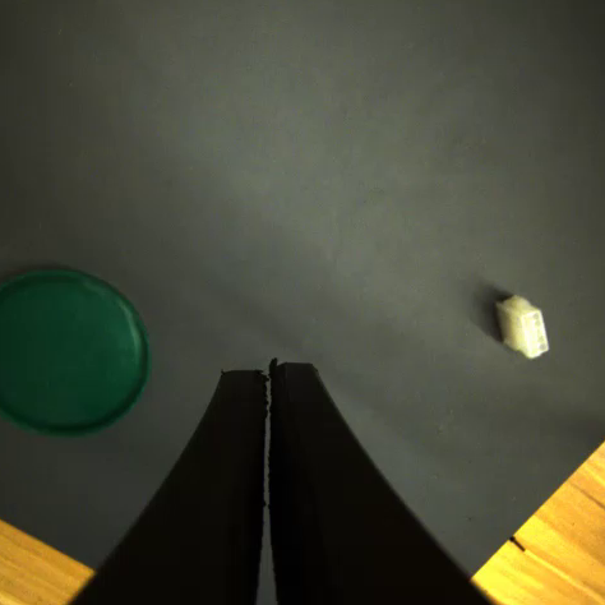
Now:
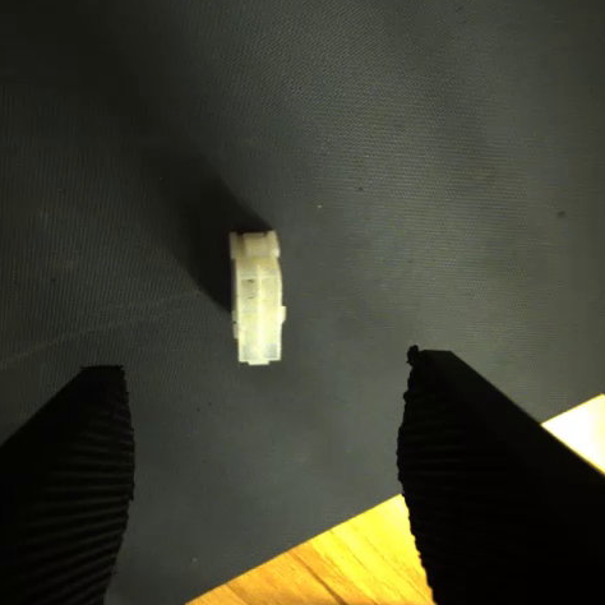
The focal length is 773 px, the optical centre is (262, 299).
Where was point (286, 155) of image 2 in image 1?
[547, 296]
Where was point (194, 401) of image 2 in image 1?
[532, 450]
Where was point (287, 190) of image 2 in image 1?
[552, 314]
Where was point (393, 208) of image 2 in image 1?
out of view
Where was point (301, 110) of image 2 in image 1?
[548, 272]
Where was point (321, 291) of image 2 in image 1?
[586, 363]
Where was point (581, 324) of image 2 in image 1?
out of view
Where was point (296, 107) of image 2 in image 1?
[546, 271]
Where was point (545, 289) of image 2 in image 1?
out of view
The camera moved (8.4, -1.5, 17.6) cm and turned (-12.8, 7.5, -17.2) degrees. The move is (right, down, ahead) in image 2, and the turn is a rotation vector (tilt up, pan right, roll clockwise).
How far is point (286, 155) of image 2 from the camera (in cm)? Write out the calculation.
Same point in image 1: (547, 296)
Lens distortion: small
Without the rotation = (547, 296) rotated by (12.8, -7.5, 17.2) degrees = (455, 195)
Disparity in x = 455 − 286 = 169 px
Pixels from centre = 455 − 262 = 193 px
Depth = (focal length × move right − pixels from centre × move ahead) / disparity = (773 × 8.4 − 193 × 17.6) / 169 = (6493.2 − 3396.8) / 169 = 3096.4 / 169 = 18.3 cm
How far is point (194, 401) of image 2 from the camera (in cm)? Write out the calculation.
Same point in image 1: (532, 450)
Lens distortion: small
Without the rotation = (532, 450) rotated by (12.8, -7.5, 17.2) degrees = (390, 330)
Disparity in x = 390 − 194 = 196 px
Pixels from centre = 390 − 262 = 128 px
Depth = (focal length × move right − pixels from centre × move ahead) / disparity = (773 × 8.4 − 128 × 17.6) / 196 = (6493.2 − 2252.8) / 196 = 4240.4 / 196 = 21.6 cm
